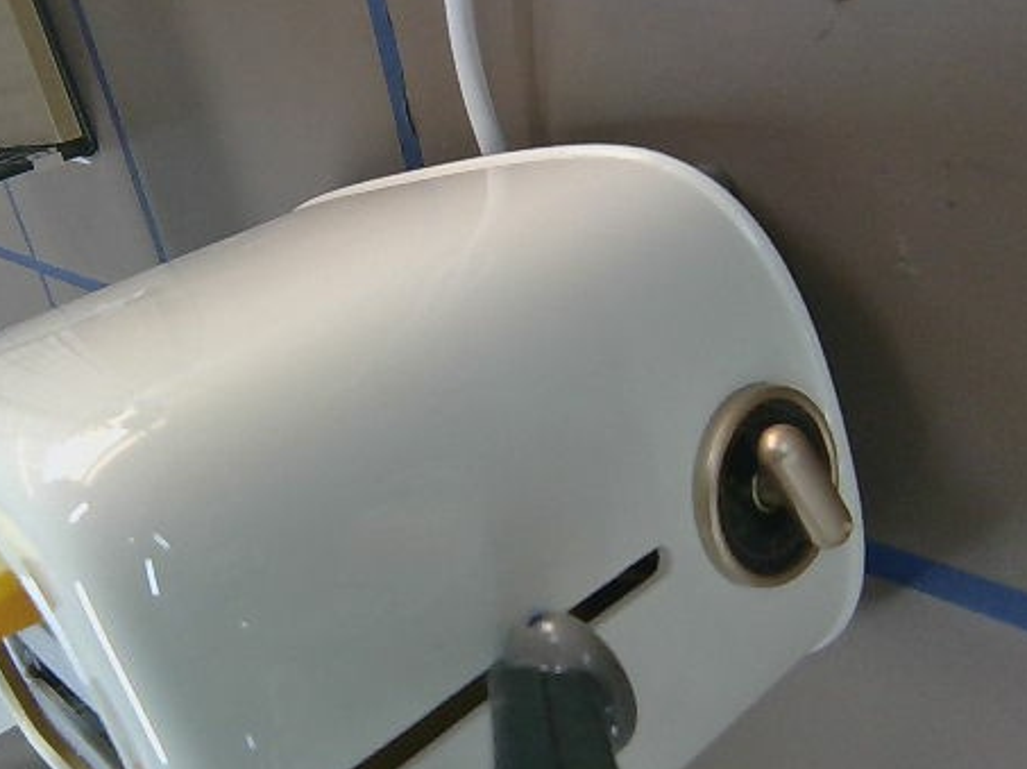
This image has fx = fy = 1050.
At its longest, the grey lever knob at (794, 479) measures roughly 1.0 in.
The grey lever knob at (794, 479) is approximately 0.5 in in width.
